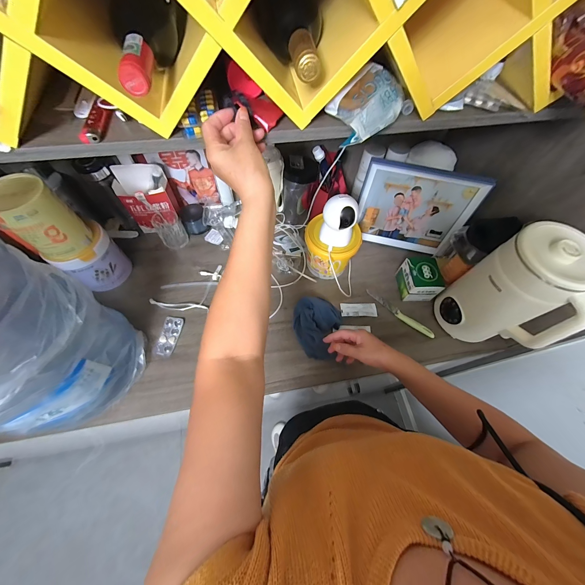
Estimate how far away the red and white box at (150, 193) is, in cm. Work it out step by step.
Edges: (119, 164), (154, 232)
Physical size ~ 20.4 cm
Size in pixels = sqrt((154 - 119)**2 + (232 - 164)**2) = 76 px
Focal length ~ 250 px
Distance from the camera = focal length * physical size / size in pixels = 250 * 20.4 / 76 = 67.1 cm
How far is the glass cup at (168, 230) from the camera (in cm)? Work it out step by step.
Edges: (158, 211), (178, 249)
Physical size ~ 12.1 cm
Size in pixels = sqrt((178 - 158)**2 + (249 - 211)**2) = 43 px
Distance from the camera = focal length * physical size / size in pixels = 250 * 12.1 / 43 = 70.3 cm
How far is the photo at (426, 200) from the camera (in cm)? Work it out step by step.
Edges: (367, 169), (488, 193)
Physical size ~ 32.2 cm
Size in pixels = sqrt((488 - 367)**2 + (193 - 169)**2) = 123 px
Distance from the camera = focal length * physical size / size in pixels = 250 * 32.2 / 123 = 65.4 cm
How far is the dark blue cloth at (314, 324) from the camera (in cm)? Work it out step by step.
Edges: (317, 296), (317, 359)
Physical size ~ 15.1 cm
Size in pixels = 359 - 296 = 63 px
Distance from the camera = focal length * physical size / size in pixels = 250 * 15.1 / 63 = 59.9 cm
